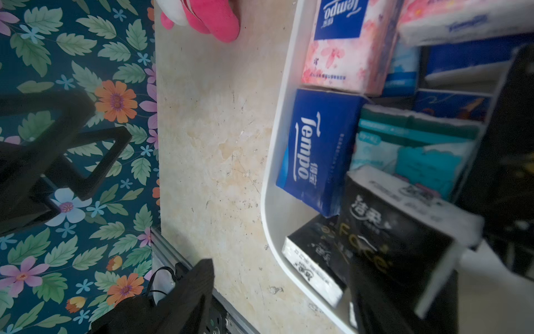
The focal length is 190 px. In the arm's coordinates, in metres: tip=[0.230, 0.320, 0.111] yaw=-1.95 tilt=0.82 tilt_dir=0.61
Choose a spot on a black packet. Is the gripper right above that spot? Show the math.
Black packet: pixel (395, 231)
Where the gripper would land: (319, 240)
Offset right in the picture ≈ 0.049 m
Offset up in the picture ≈ 0.027 m
Picture right, in the arm's axes = (cos(yaw), sin(yaw)) = (cos(-1.95), sin(-1.95)) = (-0.370, -0.929)
Picture up, in the arm's axes = (-sin(yaw), cos(yaw)) = (0.929, -0.370)
Move = offset right × picture right + offset up × picture up = 0.049 × (-0.370, -0.929) + 0.027 × (0.929, -0.370) = (0.007, -0.056) m
New position = tip + move = (0.230, 0.320) + (0.007, -0.056) = (0.237, 0.264) m
Distance to move = √(0.007² + (-0.056)²) = 0.056 m
Lined up (within 0.02 m)? 0.056 ≥ 0.02, so no
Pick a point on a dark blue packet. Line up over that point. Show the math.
Dark blue packet: pixel (314, 150)
Where the gripper would land: (319, 240)
Offset right in the picture ≈ 0.000 m
Offset up in the picture ≈ 0.057 m
Picture right, in the arm's axes = (cos(yaw), sin(yaw)) = (cos(-1.95), sin(-1.95)) = (-0.370, -0.929)
Picture up, in the arm's axes = (-sin(yaw), cos(yaw)) = (0.929, -0.370)
Move = offset right × picture right + offset up × picture up = 0.000 × (-0.370, -0.929) + 0.057 × (0.929, -0.370) = (0.053, -0.021) m
New position = tip + move = (0.230, 0.320) + (0.053, -0.021) = (0.283, 0.299) m
Distance to move = √(0.053² + (-0.021)²) = 0.057 m
Lined up already (within 0.02 m)? 0.057 ≥ 0.02, so no
